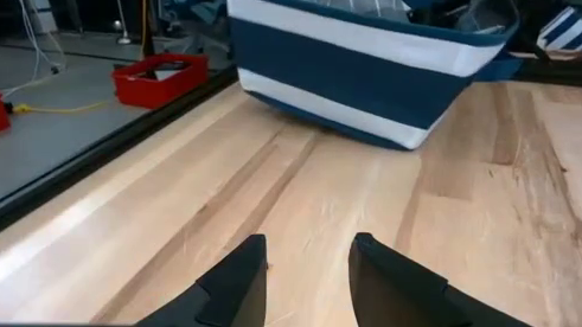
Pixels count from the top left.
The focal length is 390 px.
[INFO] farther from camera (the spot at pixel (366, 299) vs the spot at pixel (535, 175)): the spot at pixel (535, 175)
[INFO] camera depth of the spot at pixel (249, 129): 471 millimetres
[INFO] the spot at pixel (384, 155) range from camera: 409 millimetres
